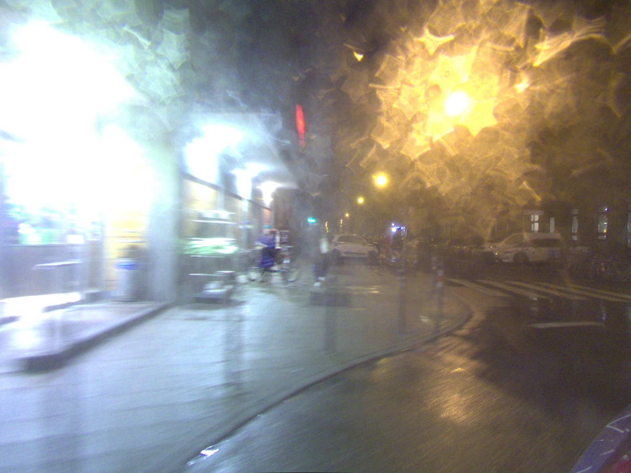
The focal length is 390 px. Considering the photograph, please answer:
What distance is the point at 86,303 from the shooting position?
6.14 metres

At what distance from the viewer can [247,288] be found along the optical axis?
9485 mm

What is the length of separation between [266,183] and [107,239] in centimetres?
1062

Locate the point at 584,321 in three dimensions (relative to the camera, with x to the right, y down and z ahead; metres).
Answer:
(17.86, 5.42, 26.62)

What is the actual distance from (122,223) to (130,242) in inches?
13.7

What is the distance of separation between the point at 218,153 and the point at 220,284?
3654 millimetres

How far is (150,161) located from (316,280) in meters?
5.40

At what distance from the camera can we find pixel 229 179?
1082 cm

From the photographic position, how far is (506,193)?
38074mm

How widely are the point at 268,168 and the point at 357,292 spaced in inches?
245

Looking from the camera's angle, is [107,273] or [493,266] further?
[493,266]

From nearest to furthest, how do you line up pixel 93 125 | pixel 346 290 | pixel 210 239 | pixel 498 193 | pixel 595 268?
pixel 93 125 → pixel 210 239 → pixel 346 290 → pixel 595 268 → pixel 498 193

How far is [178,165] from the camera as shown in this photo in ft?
23.1

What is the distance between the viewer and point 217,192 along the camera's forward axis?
9746 millimetres

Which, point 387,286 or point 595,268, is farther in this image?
point 595,268

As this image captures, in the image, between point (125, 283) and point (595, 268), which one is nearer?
point (125, 283)

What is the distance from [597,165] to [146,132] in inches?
1112

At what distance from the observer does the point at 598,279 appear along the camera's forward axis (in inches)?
595

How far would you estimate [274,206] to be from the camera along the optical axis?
2041 cm

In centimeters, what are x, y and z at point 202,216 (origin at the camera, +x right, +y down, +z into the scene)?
(-237, -40, 812)

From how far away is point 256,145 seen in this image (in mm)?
10030

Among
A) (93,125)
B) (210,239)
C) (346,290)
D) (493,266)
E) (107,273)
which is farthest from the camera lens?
(493,266)

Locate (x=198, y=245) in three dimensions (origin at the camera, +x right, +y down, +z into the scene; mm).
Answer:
(-2238, 164, 7441)
